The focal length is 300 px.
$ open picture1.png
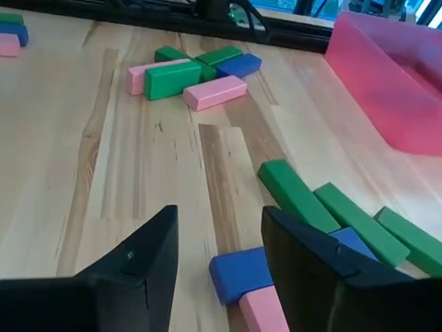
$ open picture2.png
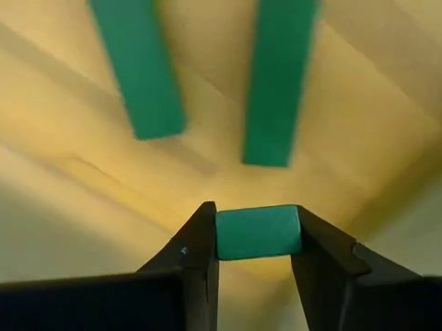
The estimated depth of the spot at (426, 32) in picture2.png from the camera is 12.6 cm.
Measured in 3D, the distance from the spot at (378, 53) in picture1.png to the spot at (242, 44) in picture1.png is 18.6 cm.
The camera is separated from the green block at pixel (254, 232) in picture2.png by 8.5 cm.
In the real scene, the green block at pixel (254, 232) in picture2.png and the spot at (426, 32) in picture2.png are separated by 11.9 cm, point to point.
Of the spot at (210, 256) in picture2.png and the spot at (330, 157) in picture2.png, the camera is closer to the spot at (210, 256) in picture2.png.
